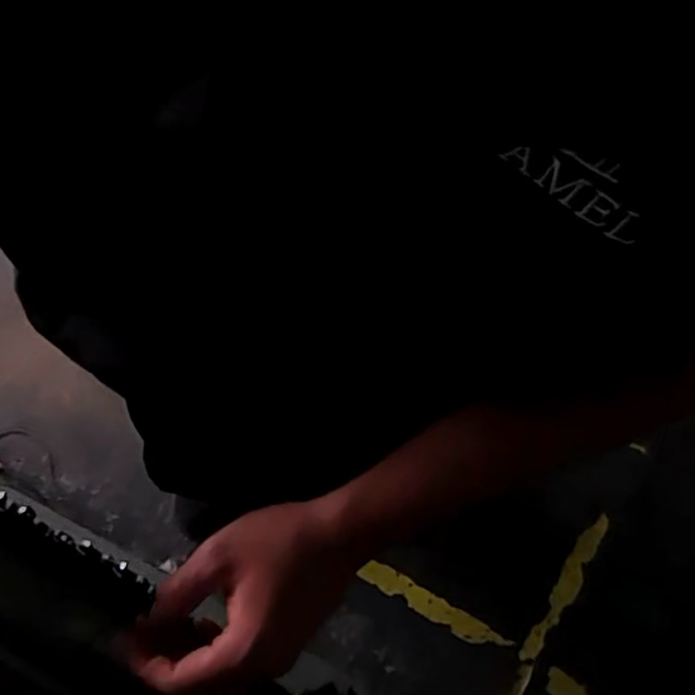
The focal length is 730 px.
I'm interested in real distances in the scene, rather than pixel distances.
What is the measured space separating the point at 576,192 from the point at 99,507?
132.5 centimetres

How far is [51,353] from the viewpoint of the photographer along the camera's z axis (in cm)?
143.8

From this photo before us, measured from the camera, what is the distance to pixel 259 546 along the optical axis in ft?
1.185

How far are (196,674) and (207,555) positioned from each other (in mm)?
58

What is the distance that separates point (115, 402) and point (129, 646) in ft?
3.711

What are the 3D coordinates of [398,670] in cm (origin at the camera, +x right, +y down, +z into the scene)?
(9.5, 59.3, 128.2)

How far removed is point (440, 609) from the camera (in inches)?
52.59

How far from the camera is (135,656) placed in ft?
1.184

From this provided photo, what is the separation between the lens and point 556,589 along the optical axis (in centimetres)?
133.1

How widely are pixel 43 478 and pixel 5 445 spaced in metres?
0.106

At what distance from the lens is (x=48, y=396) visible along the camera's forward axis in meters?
1.397

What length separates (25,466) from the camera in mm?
1400

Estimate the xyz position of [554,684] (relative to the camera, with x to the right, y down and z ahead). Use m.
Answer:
(0.384, 0.625, 1.300)

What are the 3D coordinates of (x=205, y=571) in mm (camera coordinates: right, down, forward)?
(-72, 114, 358)

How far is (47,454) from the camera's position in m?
1.423

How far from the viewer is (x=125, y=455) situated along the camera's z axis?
141.0cm
